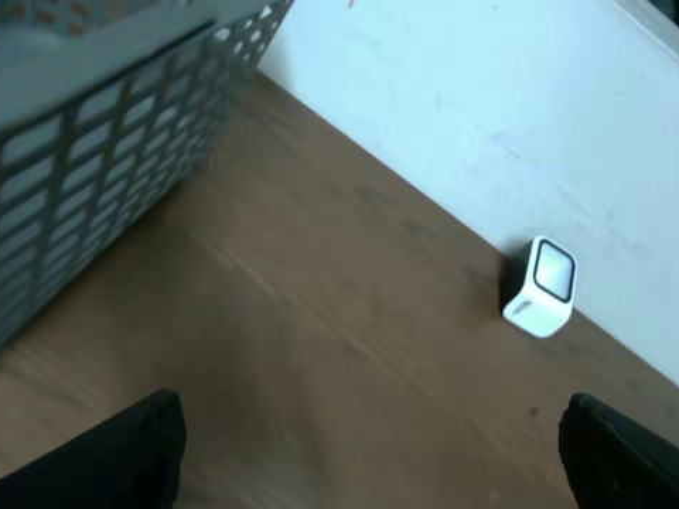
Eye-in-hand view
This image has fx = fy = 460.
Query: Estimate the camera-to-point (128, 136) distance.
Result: ~26.4 centimeters
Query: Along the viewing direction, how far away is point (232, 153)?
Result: ~59.0 centimeters
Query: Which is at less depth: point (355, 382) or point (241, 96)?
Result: Point (355, 382)
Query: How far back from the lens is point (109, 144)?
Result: ~25.0 centimeters
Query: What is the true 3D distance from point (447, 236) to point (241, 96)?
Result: ~37.1 centimeters
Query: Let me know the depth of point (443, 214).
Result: ~74.1 centimeters
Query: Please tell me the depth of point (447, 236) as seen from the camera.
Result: ~71.1 centimeters
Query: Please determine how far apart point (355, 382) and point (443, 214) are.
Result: ~36.8 centimeters
